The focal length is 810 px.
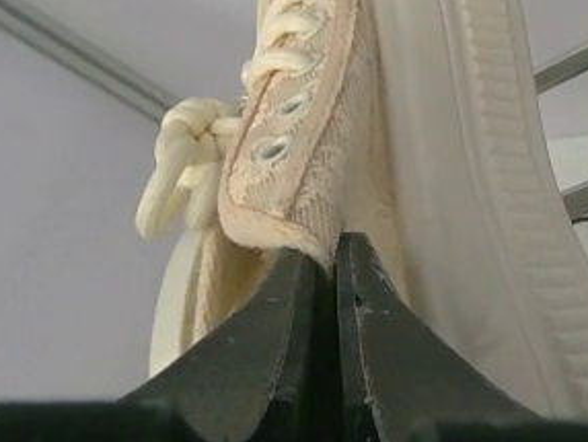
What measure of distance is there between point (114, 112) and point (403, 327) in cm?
86.0

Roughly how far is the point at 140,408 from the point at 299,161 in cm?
10.4

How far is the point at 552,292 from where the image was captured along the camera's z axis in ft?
0.461

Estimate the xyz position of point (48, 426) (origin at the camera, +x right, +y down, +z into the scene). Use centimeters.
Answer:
(-1.0, 0.8, 3.5)

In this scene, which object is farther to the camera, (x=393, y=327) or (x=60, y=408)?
(x=393, y=327)

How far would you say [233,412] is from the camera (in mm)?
72

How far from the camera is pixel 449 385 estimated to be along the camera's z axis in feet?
0.265

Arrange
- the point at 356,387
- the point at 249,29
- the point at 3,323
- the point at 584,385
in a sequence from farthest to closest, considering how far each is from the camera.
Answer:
the point at 3,323 → the point at 249,29 → the point at 584,385 → the point at 356,387

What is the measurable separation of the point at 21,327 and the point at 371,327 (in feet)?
2.692

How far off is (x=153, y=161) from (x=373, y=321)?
87.2 cm

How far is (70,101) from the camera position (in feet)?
2.914

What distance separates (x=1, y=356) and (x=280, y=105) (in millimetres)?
774

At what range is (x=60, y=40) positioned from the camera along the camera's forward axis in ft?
2.824

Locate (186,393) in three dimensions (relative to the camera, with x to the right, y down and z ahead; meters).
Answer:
(-0.010, 0.016, 0.079)

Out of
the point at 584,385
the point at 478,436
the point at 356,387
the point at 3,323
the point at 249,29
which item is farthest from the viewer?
the point at 3,323

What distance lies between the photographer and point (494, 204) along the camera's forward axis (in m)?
0.146

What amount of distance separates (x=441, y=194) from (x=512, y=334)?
2.8 centimetres

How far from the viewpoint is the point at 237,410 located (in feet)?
0.240

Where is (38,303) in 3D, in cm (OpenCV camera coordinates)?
(-26.5, 8.4, 87.0)

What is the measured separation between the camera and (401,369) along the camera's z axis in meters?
0.086

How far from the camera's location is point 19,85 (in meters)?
0.853

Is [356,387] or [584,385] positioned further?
[584,385]
